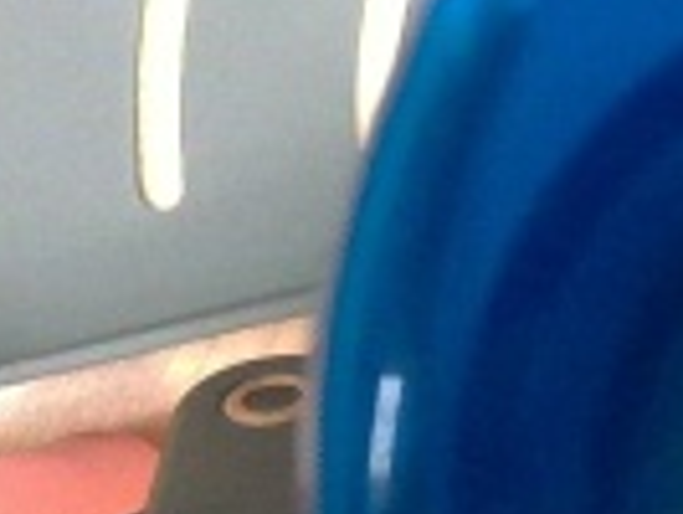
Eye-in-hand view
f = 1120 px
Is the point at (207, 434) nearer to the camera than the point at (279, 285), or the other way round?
The point at (207, 434).
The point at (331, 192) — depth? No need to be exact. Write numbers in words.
Two hundred thirteen millimetres.
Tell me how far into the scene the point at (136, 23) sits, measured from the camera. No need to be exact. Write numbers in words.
Two hundred nineteen millimetres.
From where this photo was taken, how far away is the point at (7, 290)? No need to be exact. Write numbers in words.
Two hundred twenty-six millimetres.
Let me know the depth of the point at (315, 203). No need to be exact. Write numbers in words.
Two hundred thirteen millimetres.
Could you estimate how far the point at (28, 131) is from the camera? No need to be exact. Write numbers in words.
Two hundred twenty-four millimetres.
